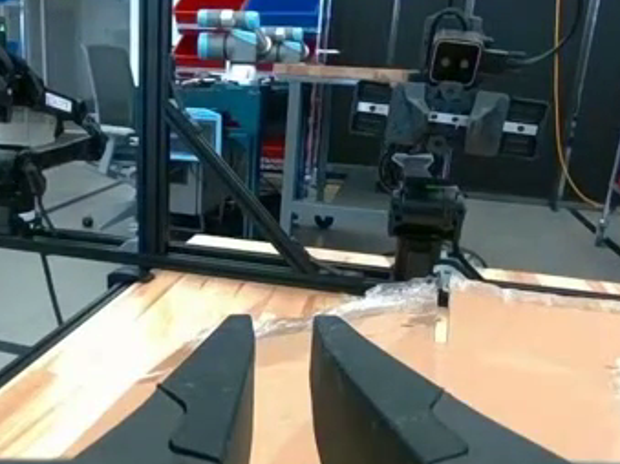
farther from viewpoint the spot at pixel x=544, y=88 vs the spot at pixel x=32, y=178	the spot at pixel x=544, y=88
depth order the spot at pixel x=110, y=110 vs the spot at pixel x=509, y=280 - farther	the spot at pixel x=110, y=110
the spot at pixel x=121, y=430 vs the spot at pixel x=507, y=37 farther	the spot at pixel x=507, y=37
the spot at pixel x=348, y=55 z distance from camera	4.24 m
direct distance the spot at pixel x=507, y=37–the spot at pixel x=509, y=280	3.70 m
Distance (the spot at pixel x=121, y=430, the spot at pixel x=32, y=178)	0.88 m
